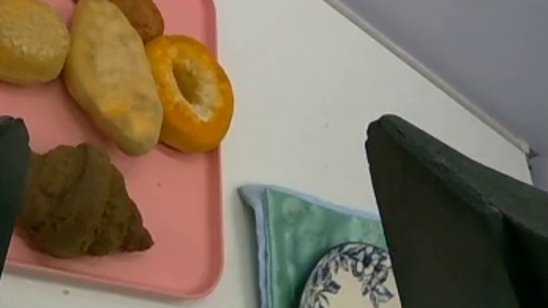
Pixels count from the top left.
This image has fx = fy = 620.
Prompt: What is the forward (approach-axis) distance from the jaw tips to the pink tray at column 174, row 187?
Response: 14.1 cm.

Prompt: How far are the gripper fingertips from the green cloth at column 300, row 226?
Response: 39.3 cm.

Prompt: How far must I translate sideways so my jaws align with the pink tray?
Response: Left 3.0 cm.

